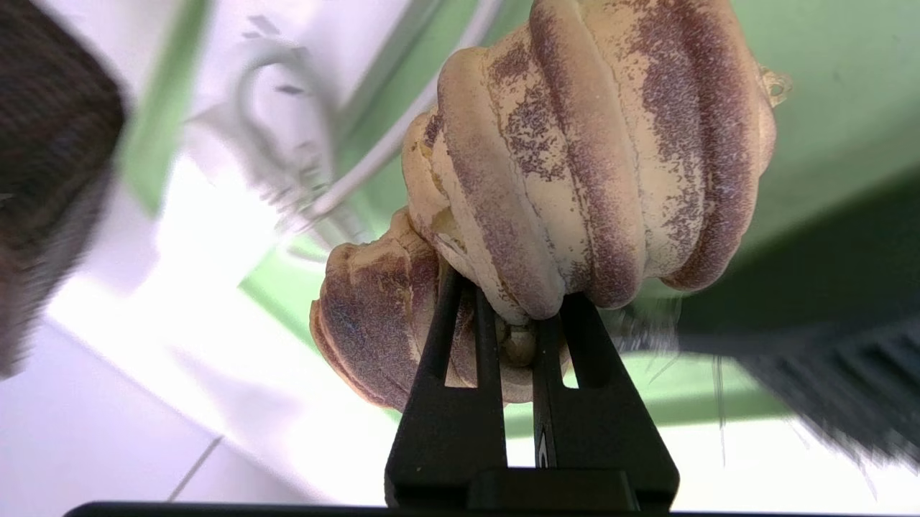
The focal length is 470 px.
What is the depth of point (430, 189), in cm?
9.2
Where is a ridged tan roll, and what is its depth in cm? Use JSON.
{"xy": [589, 148], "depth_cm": 7.6}
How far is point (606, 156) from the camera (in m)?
0.076
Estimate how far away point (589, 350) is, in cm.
8.9
